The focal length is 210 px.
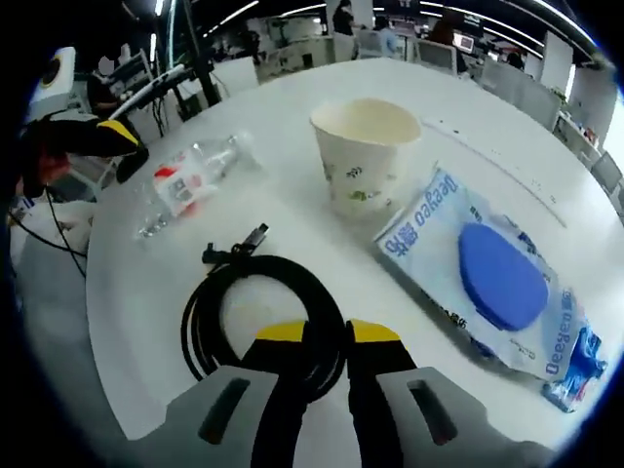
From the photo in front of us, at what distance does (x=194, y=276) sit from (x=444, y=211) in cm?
21.5

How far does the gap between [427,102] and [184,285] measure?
1.555ft

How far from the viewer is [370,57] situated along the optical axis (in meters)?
1.93

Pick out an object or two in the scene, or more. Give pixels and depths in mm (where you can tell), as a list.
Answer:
- white table [292, 88]: 401 mm
- blue-printed pack [497, 278]: 109 mm
- paper cup [370, 156]: 105 mm
- coiled black cable [210, 292]
- small blue packet [575, 366]
- small plastic bottle [184, 186]: 163 mm

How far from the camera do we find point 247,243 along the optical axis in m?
0.14

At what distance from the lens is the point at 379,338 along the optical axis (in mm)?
79

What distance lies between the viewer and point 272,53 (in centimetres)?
313.4

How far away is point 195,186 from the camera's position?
17.2 cm

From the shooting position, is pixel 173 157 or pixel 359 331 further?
pixel 173 157

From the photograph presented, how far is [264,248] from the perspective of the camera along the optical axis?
158 mm

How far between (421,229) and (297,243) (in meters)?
0.10

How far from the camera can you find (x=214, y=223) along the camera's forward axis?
0.18 metres

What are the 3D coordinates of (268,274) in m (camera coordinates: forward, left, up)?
(0.139, 0.039, -0.033)

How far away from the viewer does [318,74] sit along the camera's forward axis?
1.545ft

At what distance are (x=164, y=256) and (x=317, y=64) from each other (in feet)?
14.47

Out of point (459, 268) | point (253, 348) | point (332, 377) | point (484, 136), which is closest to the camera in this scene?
point (253, 348)

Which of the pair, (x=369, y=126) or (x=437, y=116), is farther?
(x=437, y=116)

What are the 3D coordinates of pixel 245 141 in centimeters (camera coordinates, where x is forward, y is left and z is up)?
(19.4, 8.3, 9.0)
